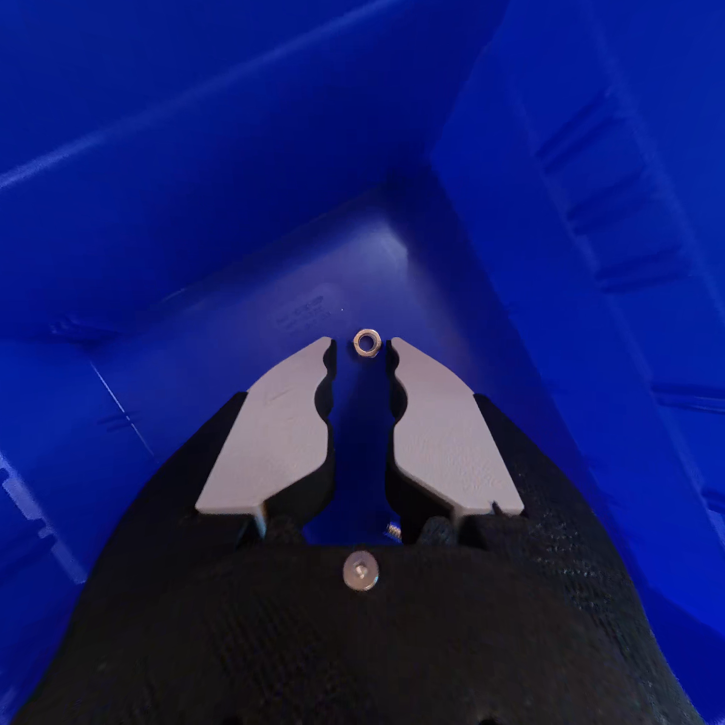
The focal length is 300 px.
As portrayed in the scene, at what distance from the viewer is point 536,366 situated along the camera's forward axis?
0.525 ft

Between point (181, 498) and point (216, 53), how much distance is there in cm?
9.3

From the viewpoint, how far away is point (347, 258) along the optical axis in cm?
14.7

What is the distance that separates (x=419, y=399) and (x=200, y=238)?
0.099 metres

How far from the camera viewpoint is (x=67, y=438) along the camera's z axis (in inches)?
4.30

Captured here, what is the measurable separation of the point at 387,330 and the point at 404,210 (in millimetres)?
60

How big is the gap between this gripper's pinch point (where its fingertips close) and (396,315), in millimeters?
24

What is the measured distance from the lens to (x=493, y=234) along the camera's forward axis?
139mm

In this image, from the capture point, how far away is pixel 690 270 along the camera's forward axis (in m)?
0.085

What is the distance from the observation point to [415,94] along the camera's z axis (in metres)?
0.104

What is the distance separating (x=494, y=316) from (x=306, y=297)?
3.79 inches

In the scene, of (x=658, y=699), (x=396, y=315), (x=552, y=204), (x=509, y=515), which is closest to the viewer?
(x=658, y=699)

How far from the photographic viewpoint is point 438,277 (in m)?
0.153

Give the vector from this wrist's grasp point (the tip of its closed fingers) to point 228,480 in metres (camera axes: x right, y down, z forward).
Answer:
(-0.030, 0.035, -0.076)

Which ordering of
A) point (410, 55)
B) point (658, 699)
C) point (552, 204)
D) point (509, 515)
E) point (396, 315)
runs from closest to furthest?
point (658, 699) < point (509, 515) < point (410, 55) < point (552, 204) < point (396, 315)

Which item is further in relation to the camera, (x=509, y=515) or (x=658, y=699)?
(x=509, y=515)

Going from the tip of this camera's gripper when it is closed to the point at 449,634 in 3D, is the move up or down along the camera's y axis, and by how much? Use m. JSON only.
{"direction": "down", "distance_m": 0.047}

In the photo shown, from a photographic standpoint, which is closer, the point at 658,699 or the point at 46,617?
the point at 658,699

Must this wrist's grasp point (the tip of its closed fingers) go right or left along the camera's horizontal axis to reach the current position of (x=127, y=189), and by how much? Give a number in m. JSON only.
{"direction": "left", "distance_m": 0.061}

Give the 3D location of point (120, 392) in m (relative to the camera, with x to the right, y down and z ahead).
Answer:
(-0.109, 0.013, 0.137)

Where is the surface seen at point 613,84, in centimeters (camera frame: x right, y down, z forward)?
(6.5, -7.2, 7.8)

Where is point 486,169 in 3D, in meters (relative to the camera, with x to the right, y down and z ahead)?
(0.051, -0.079, 0.124)

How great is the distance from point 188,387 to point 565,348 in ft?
0.567

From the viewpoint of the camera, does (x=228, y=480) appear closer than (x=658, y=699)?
No

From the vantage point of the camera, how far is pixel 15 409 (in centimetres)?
9.9

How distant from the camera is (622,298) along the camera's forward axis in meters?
0.105

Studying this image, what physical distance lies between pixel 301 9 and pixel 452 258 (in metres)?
0.109
